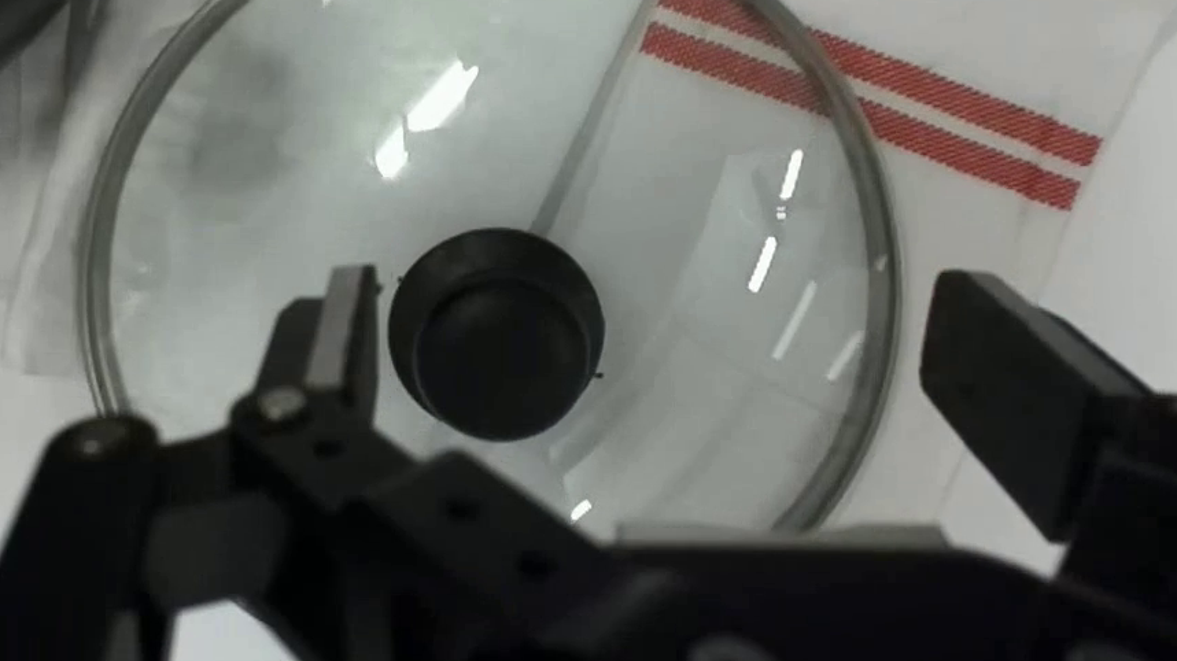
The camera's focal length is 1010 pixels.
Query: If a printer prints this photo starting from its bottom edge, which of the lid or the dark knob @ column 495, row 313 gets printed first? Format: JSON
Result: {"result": "the dark knob"}
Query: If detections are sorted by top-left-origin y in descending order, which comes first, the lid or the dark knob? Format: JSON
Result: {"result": "the dark knob"}
